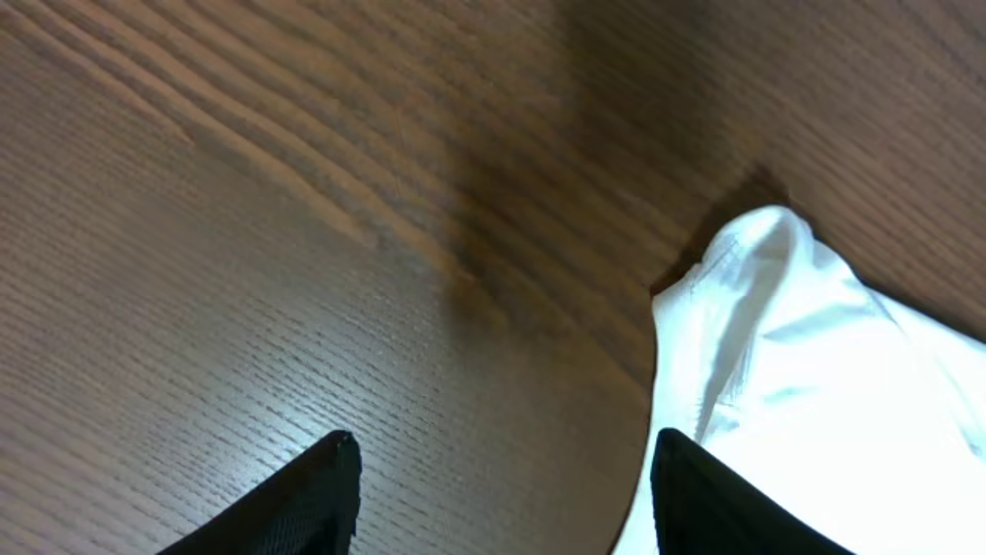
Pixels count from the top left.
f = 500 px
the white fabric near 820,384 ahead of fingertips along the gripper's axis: 10 centimetres
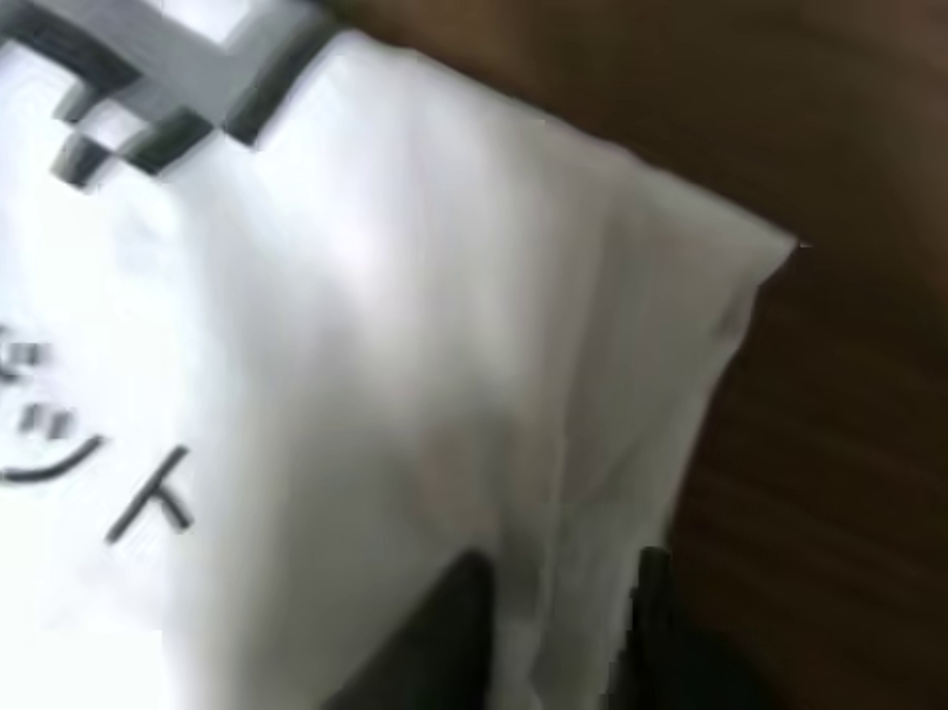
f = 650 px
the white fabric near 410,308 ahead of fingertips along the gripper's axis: 4 centimetres
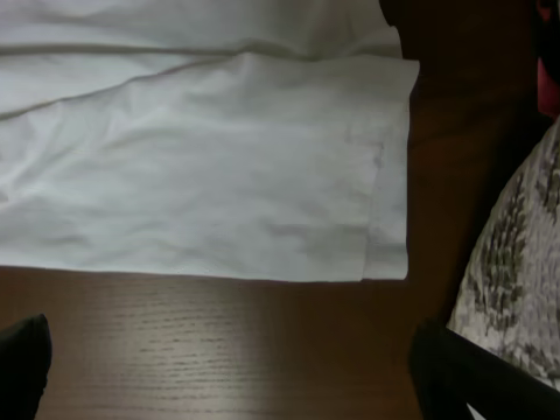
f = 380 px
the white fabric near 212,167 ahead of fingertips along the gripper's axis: 16 centimetres
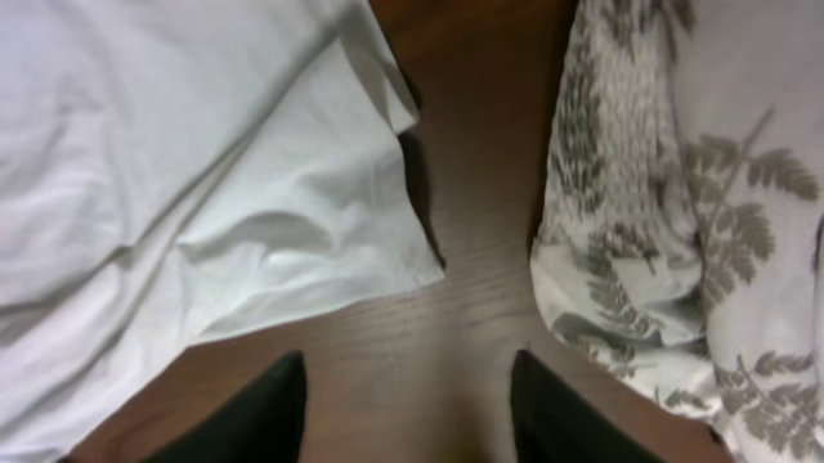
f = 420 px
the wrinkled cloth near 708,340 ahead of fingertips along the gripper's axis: 8 centimetres
